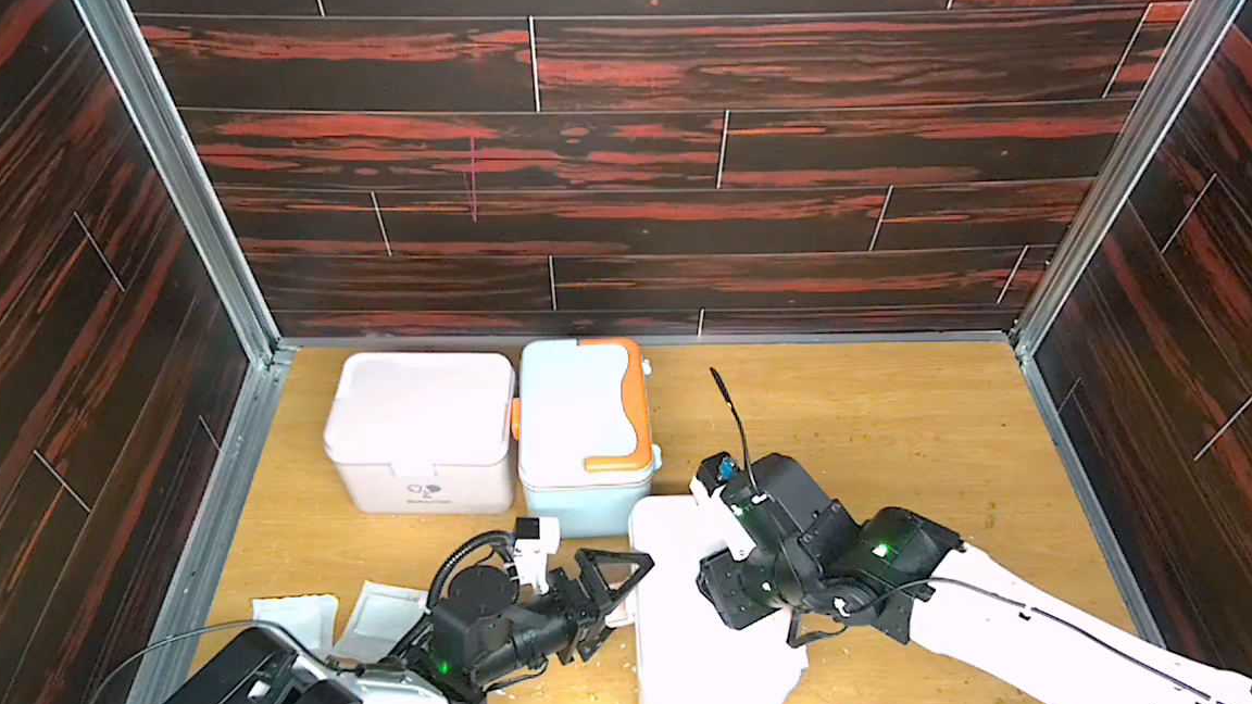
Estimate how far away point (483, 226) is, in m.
1.078
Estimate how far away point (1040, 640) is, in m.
0.480
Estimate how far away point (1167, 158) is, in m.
0.950
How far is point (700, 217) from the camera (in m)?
1.071
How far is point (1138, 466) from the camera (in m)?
1.006
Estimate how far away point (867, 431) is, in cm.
112.3
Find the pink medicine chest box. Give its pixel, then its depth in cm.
(408, 434), 93.1 cm
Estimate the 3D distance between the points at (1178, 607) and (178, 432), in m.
1.250
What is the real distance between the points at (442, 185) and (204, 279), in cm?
37.8
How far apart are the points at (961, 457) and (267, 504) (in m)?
0.938
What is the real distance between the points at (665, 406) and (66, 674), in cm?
77.4
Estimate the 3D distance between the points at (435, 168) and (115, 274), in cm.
38.4
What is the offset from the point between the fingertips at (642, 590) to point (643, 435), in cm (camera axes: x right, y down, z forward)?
0.5, -16.0, 9.2
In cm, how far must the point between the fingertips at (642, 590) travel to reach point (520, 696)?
19.7
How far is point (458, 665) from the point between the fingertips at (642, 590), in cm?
21.9
